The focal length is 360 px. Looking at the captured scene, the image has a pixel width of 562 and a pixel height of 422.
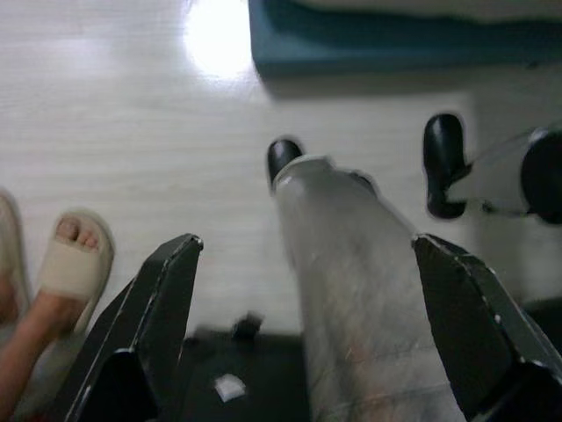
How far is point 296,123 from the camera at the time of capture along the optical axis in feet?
2.08

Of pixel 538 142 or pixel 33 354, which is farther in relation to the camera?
pixel 33 354

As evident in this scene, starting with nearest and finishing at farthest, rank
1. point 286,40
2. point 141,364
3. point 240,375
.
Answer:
point 141,364
point 286,40
point 240,375

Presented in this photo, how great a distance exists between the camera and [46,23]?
610 millimetres

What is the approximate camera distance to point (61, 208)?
655mm

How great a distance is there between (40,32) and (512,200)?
76.2cm

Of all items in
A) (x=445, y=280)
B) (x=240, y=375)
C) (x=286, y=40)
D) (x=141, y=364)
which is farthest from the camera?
(x=240, y=375)

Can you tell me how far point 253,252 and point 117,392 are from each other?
0.62 m

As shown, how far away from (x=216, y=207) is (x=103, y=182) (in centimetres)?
21.0

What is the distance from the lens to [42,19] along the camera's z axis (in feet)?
2.00

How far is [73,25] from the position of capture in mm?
610

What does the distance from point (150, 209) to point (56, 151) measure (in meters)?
0.19

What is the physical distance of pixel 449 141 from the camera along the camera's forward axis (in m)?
0.60

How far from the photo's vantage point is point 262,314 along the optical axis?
0.70 meters

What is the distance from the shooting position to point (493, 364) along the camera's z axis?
71 millimetres

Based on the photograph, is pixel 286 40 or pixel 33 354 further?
pixel 33 354

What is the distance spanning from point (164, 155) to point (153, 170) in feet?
0.11

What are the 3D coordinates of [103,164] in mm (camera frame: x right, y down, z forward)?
(-327, -81, 644)

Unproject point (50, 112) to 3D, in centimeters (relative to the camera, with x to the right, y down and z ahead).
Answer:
(-41.5, -17.2, 63.2)

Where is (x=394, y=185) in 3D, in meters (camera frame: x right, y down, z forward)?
(0.204, -0.045, 0.660)

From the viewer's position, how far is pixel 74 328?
691 mm

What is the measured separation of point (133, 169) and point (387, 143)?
46.3 centimetres

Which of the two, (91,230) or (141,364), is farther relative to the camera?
(91,230)
